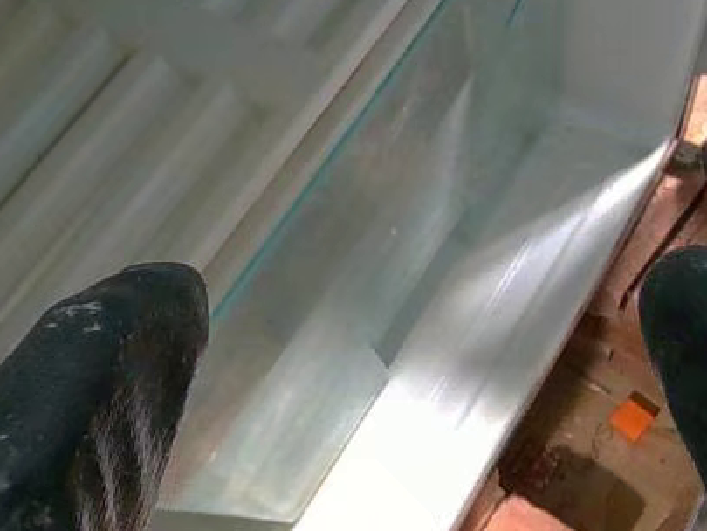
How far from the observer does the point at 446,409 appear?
451 millimetres

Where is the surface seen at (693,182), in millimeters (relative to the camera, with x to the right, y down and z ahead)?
(264, -64, 528)

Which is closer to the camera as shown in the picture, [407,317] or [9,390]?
[9,390]

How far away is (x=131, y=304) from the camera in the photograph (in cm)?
8.1

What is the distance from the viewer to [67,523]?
0.064m

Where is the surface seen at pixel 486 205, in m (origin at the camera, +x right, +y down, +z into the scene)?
(0.094, -0.043, 0.492)

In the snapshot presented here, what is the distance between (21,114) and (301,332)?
16.4cm

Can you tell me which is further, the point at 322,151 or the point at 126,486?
the point at 322,151

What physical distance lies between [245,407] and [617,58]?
0.321 meters

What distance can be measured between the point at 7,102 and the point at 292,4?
132 millimetres

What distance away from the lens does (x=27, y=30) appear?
0.325 meters

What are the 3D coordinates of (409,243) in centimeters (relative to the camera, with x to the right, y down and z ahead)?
(3.4, -1.4, 42.5)

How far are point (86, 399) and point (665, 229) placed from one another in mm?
525

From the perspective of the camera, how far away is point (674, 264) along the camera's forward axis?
96mm

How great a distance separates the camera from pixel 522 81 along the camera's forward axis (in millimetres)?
442

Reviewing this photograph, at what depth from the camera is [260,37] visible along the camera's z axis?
29.1cm

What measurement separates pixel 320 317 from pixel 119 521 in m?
0.299

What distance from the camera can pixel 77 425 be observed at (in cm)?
6.5

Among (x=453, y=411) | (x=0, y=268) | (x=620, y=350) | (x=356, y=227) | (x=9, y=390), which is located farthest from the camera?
(x=620, y=350)

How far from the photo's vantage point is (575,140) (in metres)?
0.506

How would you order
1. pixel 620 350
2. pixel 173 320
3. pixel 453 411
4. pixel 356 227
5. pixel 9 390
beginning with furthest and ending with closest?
pixel 620 350 > pixel 453 411 > pixel 356 227 > pixel 173 320 > pixel 9 390

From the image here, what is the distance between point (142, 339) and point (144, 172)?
21.3 cm

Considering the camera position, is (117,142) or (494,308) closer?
(117,142)
